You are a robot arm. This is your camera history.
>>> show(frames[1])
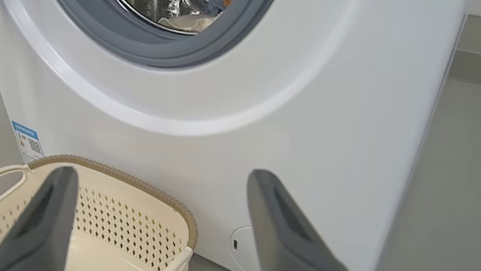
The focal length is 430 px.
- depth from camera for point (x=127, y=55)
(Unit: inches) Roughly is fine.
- 19 inches
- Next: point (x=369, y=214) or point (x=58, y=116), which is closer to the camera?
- point (x=369, y=214)
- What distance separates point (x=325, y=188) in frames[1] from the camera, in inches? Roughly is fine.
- 17 inches
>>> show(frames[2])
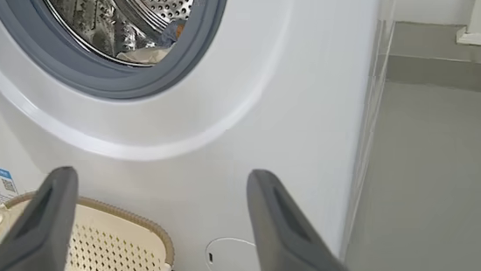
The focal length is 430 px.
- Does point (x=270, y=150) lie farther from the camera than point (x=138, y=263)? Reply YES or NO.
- NO
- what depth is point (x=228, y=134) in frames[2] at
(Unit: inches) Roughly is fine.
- 17 inches
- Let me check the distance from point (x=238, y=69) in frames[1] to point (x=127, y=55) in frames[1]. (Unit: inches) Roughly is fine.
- 6 inches
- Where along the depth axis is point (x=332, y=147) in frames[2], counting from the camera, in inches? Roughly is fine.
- 16 inches
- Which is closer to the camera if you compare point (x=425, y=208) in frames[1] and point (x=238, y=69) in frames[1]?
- point (x=238, y=69) in frames[1]
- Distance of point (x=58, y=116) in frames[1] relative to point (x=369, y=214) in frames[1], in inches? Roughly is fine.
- 16 inches
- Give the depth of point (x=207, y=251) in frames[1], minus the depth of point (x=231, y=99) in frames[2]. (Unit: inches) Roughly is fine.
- 5 inches
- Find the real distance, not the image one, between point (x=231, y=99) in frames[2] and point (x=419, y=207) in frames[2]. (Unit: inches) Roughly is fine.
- 17 inches
